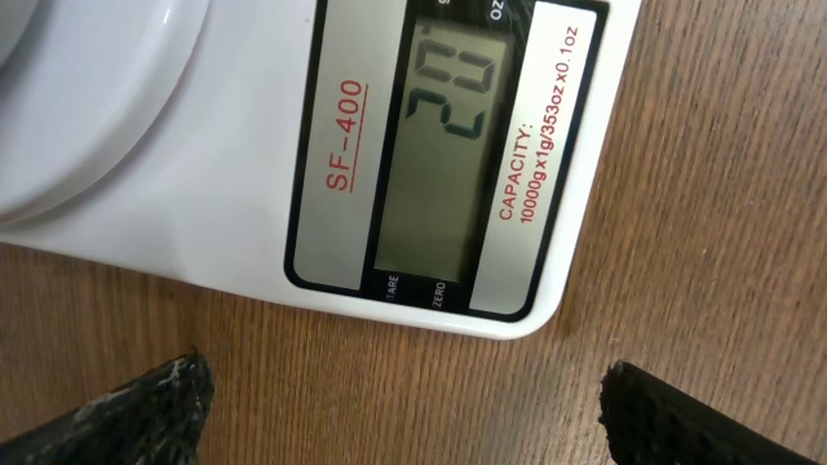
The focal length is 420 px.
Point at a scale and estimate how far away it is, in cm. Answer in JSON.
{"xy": [323, 155], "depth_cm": 8.7}
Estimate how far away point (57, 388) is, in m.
0.136
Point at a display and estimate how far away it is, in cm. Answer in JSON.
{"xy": [460, 53], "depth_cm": 8.3}
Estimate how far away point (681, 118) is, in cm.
9.7
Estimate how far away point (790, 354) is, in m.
0.104
